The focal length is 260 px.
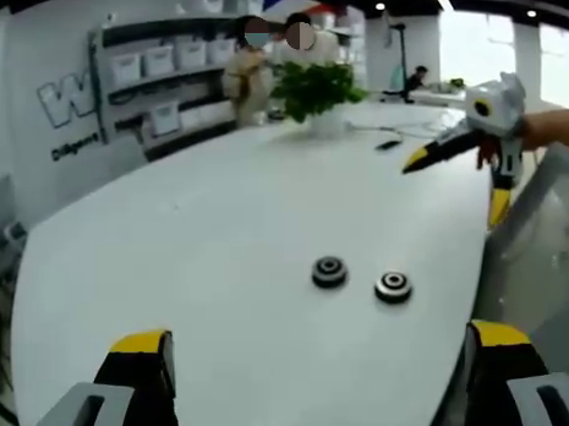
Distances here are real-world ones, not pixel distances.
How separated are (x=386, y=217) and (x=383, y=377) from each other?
0.919 ft

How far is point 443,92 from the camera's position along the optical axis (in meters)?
2.924

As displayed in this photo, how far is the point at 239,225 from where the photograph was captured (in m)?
0.459

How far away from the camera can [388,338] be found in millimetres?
221

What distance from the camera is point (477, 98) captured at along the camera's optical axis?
0.225 m

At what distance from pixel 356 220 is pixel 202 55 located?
2362 mm

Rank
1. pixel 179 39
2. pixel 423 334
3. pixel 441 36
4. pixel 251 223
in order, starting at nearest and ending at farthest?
1. pixel 423 334
2. pixel 251 223
3. pixel 179 39
4. pixel 441 36

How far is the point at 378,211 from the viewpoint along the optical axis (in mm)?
430

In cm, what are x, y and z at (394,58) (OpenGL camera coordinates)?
(192.1, 284.1, -380.9)

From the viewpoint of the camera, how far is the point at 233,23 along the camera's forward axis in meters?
2.230

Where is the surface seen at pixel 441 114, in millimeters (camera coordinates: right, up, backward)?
(925, 600, -1274)

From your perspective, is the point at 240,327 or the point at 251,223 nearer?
the point at 240,327

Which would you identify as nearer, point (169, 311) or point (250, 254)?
point (169, 311)

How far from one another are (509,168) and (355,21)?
466.2 centimetres

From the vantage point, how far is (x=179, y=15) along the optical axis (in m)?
1.705

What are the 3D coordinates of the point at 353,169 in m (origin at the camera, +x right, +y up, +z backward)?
(0.169, 0.108, -0.622)

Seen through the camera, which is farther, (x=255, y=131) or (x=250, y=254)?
(x=255, y=131)

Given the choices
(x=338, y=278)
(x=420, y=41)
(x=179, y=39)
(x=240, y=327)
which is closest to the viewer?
(x=240, y=327)

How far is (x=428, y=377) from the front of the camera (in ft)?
0.563

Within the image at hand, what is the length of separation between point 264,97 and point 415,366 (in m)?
1.473

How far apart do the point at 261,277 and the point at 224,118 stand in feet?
8.621

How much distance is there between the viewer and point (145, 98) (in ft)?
7.277

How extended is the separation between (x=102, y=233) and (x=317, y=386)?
58.1 centimetres
